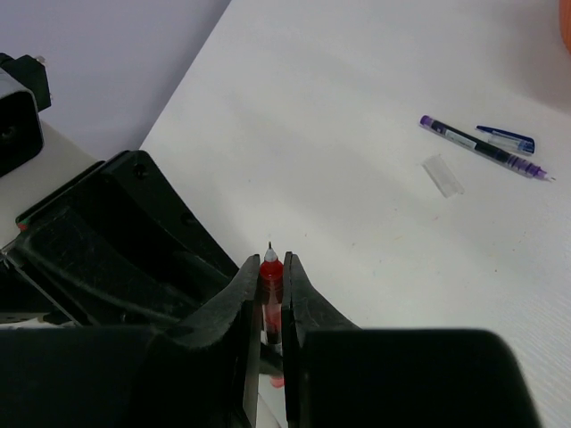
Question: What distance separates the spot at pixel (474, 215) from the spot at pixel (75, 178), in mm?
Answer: roughly 292 millimeters

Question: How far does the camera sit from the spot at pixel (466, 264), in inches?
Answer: roughly 11.6 inches

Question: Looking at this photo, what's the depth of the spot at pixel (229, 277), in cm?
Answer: roughly 16.9 centimeters

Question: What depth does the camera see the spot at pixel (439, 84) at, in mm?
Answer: roughly 341 millimeters

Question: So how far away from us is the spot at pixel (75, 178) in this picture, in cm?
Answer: roughly 16.4 centimeters

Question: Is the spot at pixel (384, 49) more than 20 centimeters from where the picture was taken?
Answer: yes

